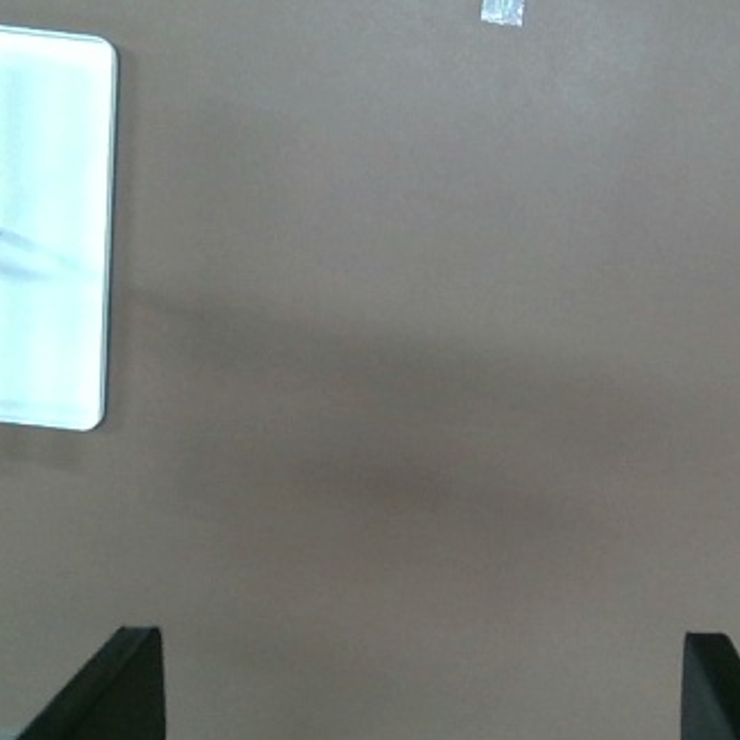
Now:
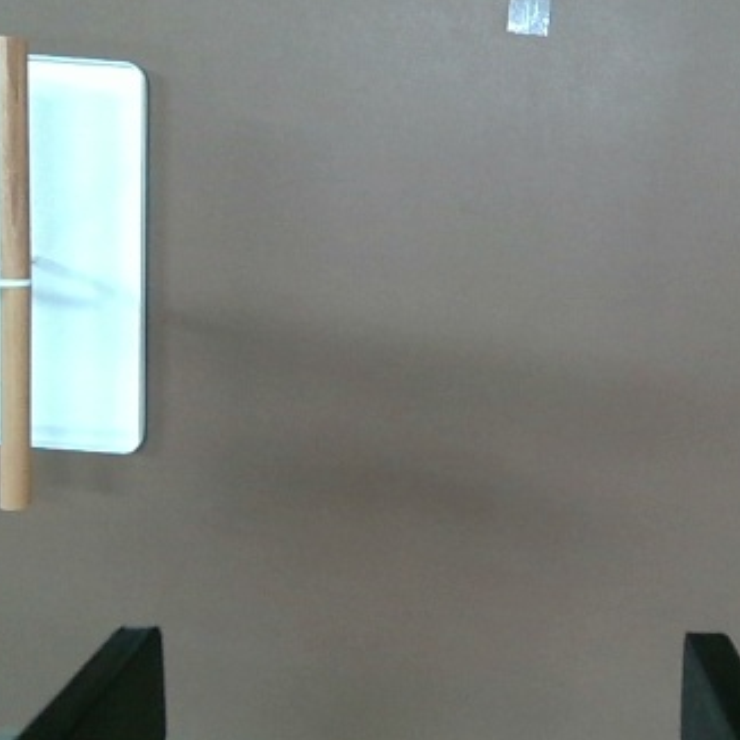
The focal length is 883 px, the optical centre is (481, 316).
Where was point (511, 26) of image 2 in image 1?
[485, 15]
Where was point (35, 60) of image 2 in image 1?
[2, 30]
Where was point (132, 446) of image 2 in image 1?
[91, 423]
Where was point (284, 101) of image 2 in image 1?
[255, 81]
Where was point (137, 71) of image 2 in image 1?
[108, 46]
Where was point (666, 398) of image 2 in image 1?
[628, 394]
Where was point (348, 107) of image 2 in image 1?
[319, 91]
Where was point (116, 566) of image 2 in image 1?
[72, 543]
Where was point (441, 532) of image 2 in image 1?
[399, 520]
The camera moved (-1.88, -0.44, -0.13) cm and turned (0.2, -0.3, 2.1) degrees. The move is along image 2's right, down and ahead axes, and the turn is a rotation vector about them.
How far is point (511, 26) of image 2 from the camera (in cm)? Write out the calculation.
Match in image 1: (485, 15)
Lens distortion: small
Without the rotation = (485, 15) rotated by (-0.2, 0.3, -2.1) degrees = (479, 18)
Shift in x = 479 − 511 = -32 px
Pixels from centre = 479 − 481 = -2 px
Depth = (focal length × move right − pixels from centre × move ahead) / shift = (883 × (-1.88) − (-2) × (-0.13)) / (-32) = (-1660.04 − 0.26) / (-32) = -1660.3 / (-32) = 51.9 cm
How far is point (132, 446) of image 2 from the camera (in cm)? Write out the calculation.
Match in image 1: (91, 423)
Lens distortion: small
Without the rotation = (91, 423) rotated by (-0.2, 0.3, -2.1) degrees = (101, 440)
Shift in x = 101 − 132 = -31 px
Pixels from centre = 101 − 481 = -380 px
Depth = (focal length × move right − pixels from centre × move ahead) / shift = (883 × (-1.88) − (-380) × (-0.13)) / (-31) = (-1660.04 − 49.4) / (-31) = -1709.44 / (-31) = 55.1 cm
